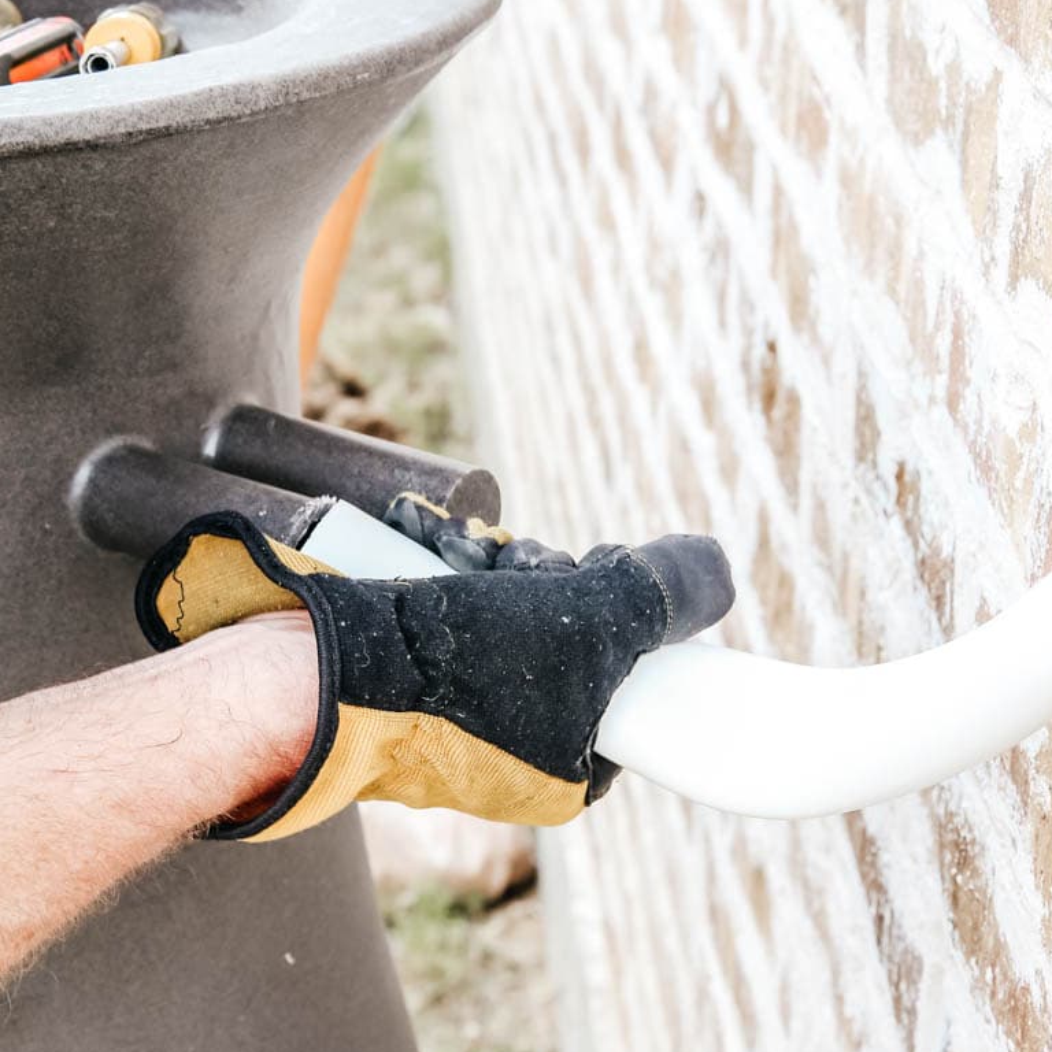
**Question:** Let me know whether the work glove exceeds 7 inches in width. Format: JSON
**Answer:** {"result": false}

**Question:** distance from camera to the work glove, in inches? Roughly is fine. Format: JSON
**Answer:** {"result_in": 41}

